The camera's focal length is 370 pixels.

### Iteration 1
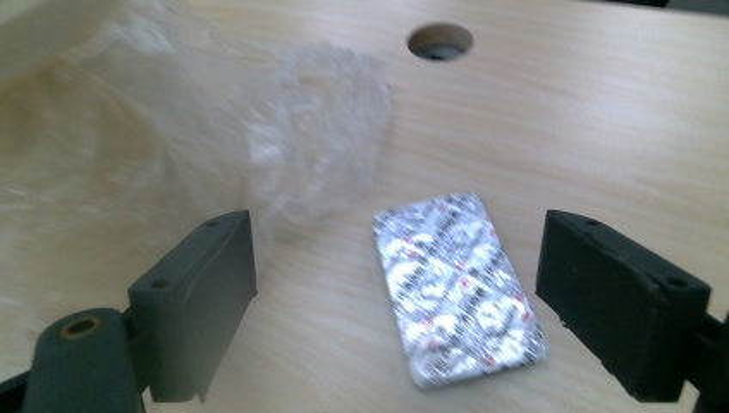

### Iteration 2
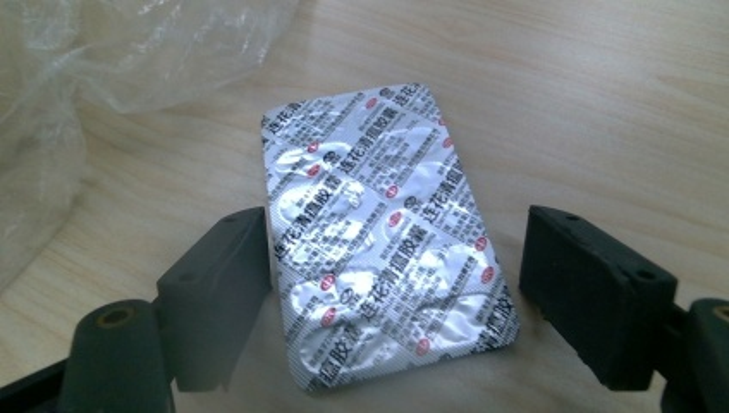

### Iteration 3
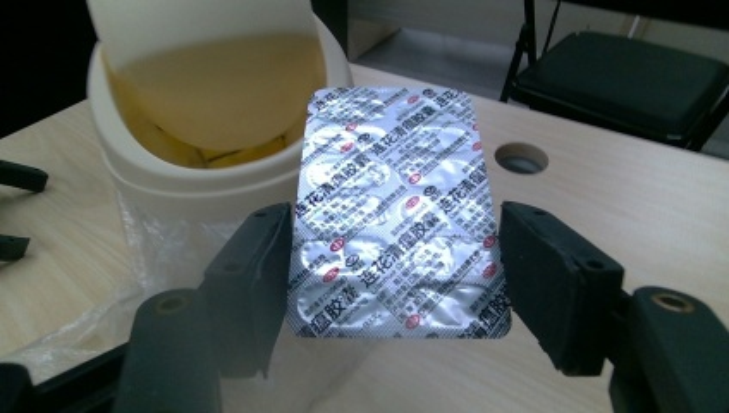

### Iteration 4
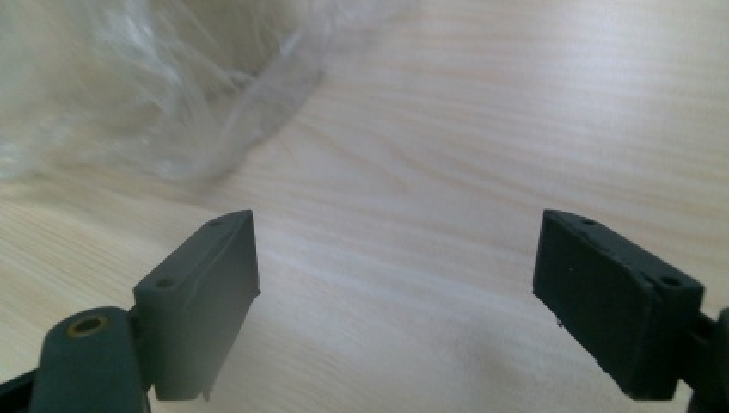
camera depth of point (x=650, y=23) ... 21.8 cm
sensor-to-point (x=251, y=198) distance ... 17.2 cm
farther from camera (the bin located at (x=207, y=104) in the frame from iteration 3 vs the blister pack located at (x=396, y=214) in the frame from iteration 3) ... the bin
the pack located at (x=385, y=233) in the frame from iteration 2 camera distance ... 10.2 cm
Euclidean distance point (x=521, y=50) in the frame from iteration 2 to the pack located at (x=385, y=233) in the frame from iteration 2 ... 9.6 cm
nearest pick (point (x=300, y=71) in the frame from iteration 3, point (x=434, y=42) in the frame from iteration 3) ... point (x=300, y=71) in the frame from iteration 3
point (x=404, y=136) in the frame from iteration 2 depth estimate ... 11.6 cm
